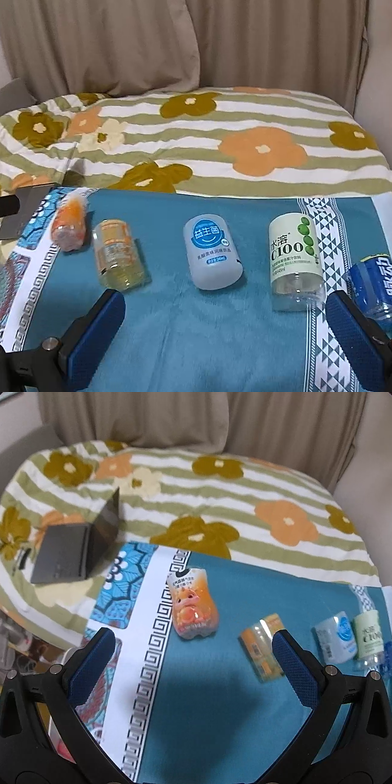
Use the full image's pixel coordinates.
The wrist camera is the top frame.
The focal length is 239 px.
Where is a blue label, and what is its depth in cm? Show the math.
Position in the image: (208, 234)
Opposite edges: (196, 246), (217, 224)
Apparent span = √((217 − 196)² + (246 − 224)²) = 30 px
True span ≈ 3.6 cm
Depth = focal length × true span ÷ apparent span = 239 × 3.6 ÷ 30 = 28.7 cm
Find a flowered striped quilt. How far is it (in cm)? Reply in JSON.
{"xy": [207, 142], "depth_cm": 80.3}
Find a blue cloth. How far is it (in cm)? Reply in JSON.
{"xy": [207, 340], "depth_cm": 25.3}
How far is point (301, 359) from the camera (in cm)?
23.2
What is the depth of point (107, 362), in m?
0.232
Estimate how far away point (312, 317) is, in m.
0.263
